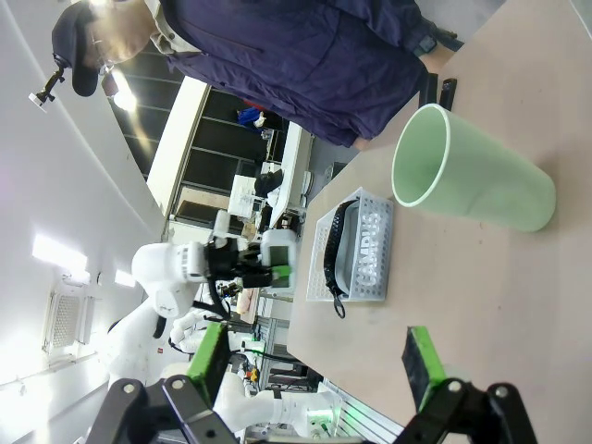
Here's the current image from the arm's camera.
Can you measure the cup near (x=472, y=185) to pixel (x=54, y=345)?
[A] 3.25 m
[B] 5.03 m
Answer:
A
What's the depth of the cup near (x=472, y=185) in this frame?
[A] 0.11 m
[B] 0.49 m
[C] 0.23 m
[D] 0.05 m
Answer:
C
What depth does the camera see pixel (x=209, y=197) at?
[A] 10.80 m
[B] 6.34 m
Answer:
B
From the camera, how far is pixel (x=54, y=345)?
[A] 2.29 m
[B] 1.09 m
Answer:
A
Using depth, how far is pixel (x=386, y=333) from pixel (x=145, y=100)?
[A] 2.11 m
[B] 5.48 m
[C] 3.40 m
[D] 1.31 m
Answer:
B
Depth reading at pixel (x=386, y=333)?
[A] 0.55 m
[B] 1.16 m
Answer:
A
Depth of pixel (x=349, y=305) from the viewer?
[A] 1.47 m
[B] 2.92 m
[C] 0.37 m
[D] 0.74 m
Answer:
D
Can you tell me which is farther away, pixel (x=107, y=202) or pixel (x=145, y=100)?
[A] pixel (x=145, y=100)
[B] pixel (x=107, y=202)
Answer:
A
